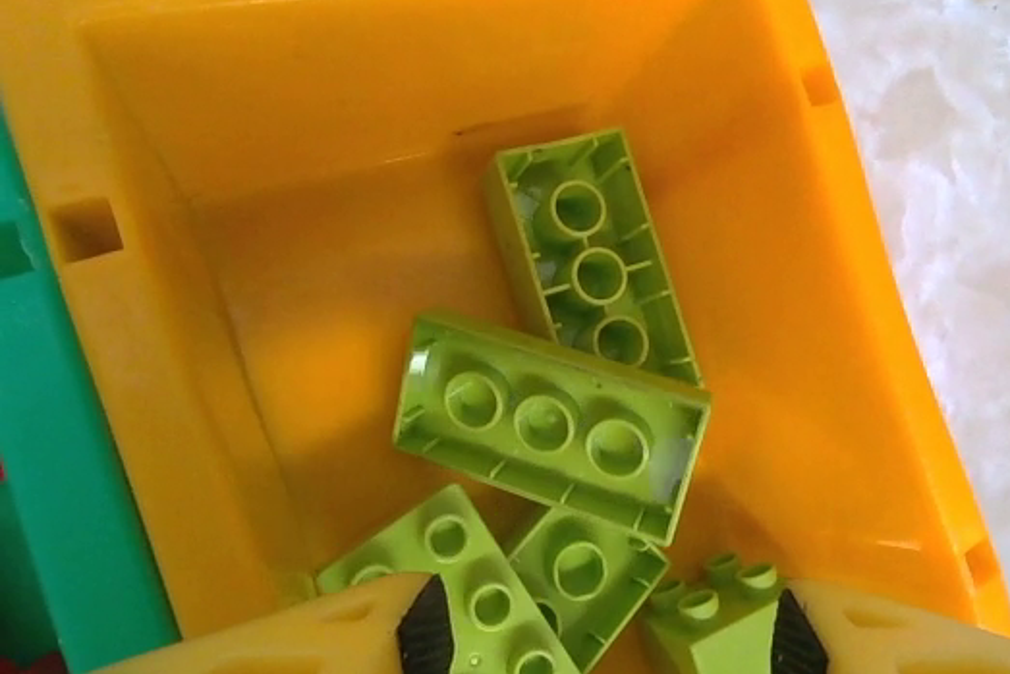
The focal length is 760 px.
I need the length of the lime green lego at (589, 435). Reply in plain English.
The longest visible dimension of the lime green lego at (589, 435) is 6.2 centimetres.

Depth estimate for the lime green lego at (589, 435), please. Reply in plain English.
The z-distance from the camera to the lime green lego at (589, 435) is 15.4 centimetres.

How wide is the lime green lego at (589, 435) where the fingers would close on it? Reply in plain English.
A gripper closing on the lime green lego at (589, 435) needs an opening of about 3.2 centimetres.

